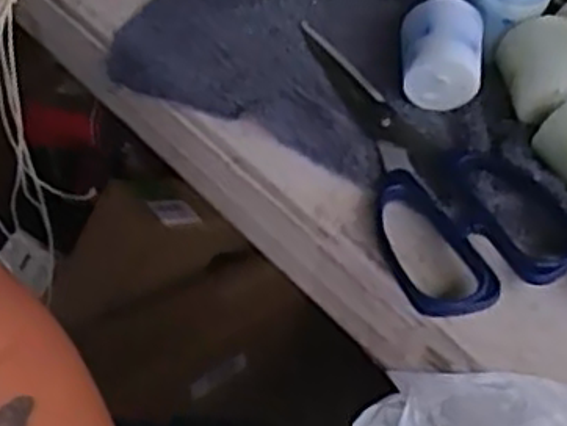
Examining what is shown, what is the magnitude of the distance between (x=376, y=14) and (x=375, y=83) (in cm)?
6.1

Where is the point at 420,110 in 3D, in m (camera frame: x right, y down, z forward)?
(0.065, -0.049, 0.455)

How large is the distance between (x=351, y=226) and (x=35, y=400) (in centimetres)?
15.4

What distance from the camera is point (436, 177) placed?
1.377 feet

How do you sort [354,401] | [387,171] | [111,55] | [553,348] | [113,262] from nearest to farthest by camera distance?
[553,348], [387,171], [111,55], [113,262], [354,401]

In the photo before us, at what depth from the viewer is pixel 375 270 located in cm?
39.6

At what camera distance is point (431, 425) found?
1.341 feet

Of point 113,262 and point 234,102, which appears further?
point 113,262

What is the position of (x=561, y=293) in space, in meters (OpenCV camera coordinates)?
(0.112, 0.033, 0.392)

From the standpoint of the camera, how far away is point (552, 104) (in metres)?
0.43

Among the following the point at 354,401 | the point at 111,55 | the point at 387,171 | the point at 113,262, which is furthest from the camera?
the point at 354,401

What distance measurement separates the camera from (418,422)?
409 mm

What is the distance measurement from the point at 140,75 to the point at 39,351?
15.5 cm

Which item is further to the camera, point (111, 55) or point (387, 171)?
point (111, 55)

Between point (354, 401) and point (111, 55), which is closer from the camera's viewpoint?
point (111, 55)

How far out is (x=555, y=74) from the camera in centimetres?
43.7

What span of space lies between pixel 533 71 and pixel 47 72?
0.57 m

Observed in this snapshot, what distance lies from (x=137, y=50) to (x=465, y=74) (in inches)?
6.32

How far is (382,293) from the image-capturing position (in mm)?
391

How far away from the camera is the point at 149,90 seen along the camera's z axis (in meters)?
0.46

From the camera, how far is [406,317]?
390 mm

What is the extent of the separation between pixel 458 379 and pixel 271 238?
0.361 feet

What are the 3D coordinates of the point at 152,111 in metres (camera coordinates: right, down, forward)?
(-0.066, -0.051, 0.465)
